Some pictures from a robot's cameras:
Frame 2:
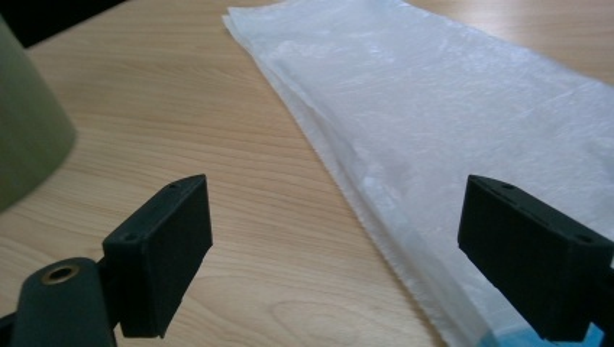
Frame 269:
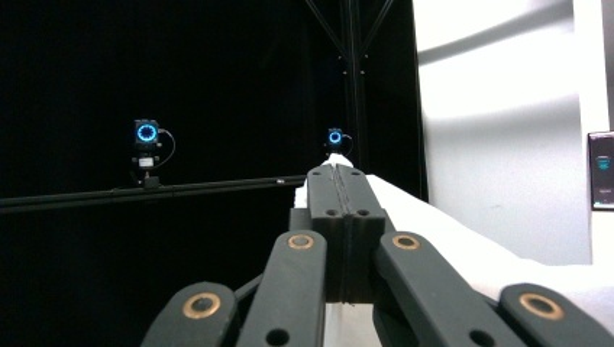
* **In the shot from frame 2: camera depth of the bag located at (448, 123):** 9.3 inches
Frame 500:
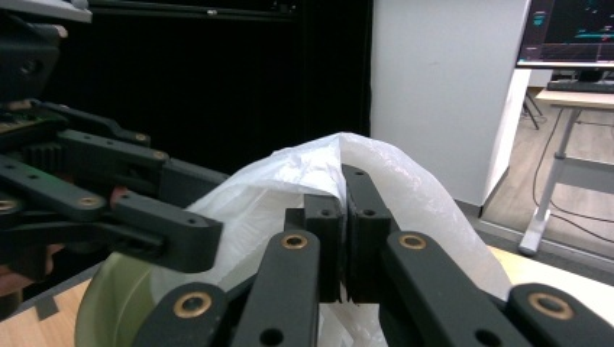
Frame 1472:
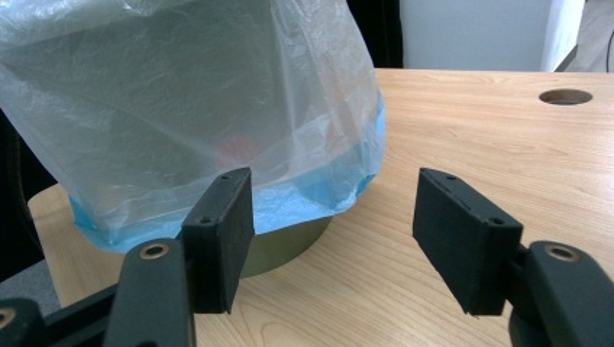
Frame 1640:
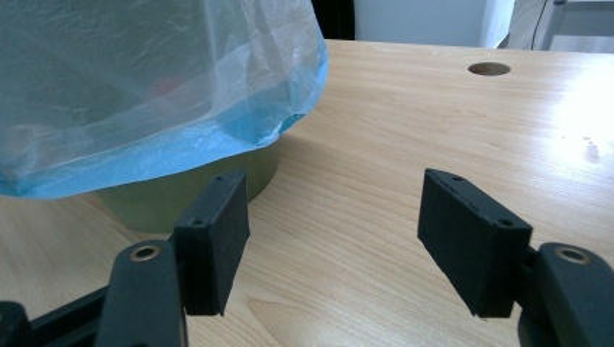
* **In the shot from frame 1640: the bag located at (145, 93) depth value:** 6.4 inches
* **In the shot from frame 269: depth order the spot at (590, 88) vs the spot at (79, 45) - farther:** the spot at (590, 88)
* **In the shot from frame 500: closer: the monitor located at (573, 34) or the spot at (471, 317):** the spot at (471, 317)
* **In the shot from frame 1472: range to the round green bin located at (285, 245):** 9.5 inches
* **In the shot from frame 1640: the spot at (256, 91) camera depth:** 6.1 inches
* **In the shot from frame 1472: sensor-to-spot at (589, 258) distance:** 2.5 inches
